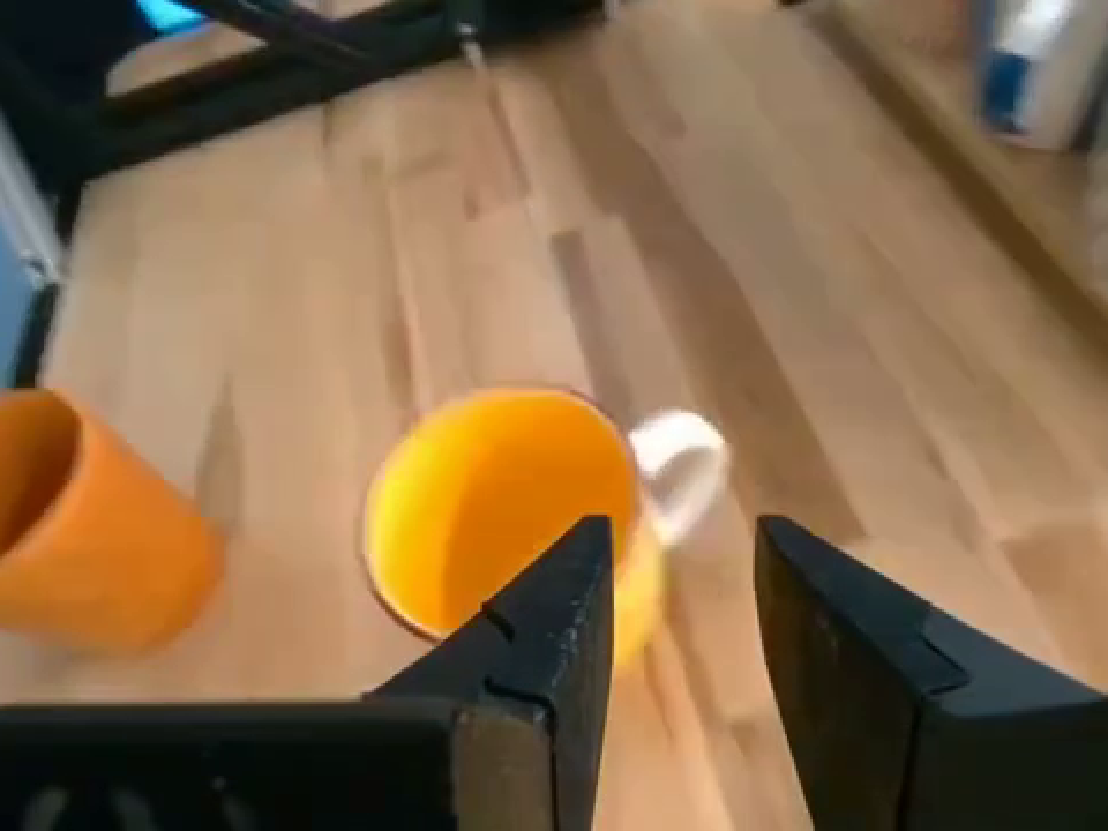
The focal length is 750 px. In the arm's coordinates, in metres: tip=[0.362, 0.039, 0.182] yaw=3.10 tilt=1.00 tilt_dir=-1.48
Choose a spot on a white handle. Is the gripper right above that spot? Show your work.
White handle: at (677, 435)
Going straight down, the gripper lands at: (762, 781)
Offset right in the picture ≈ -0.014 m
Offset up in the picture ≈ 0.091 m
Picture right, in the arm's axes = (cos(yaw), sin(yaw)) = (cos(3.10), sin(3.10)) = (-0.999, 0.042)
Picture up, in the arm's axes = (-sin(yaw), cos(yaw)) = (-0.042, -0.999)
Move = offset right × picture right + offset up × picture up = -0.014 × (-0.999, 0.042) + 0.091 × (-0.042, -0.999) = (0.010, -0.091) m
New position = tip + move = (0.362, 0.039) + (0.010, -0.091) = (0.372, -0.052) m
Distance to move = √(0.010² + (-0.091)²) = 0.092 m
Lined up (within 0.02 m)? 0.092 ≥ 0.02, so no
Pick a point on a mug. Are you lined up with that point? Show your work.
Mug: at (35, 538)
Going straight down, the gripper lands at: (762, 781)
Offset right in the picture ≈ -0.237 m
Offset up in the picture ≈ 0.066 m
Picture right, in the arm's axes = (cos(yaw), sin(yaw)) = (cos(3.10), sin(3.10)) = (-0.999, 0.042)
Picture up, in the arm's axes = (-sin(yaw), cos(yaw)) = (-0.042, -0.999)
Move = offset right × picture right + offset up × picture up = -0.237 × (-0.999, 0.042) + 0.066 × (-0.042, -0.999) = (0.234, -0.076) m
New position = tip + move = (0.362, 0.039) + (0.234, -0.076) = (0.596, -0.037) m
Distance to move = √(0.234² + (-0.076)²) = 0.246 m
Lined up (within 0.02 m)? 0.246 ≥ 0.02, so no
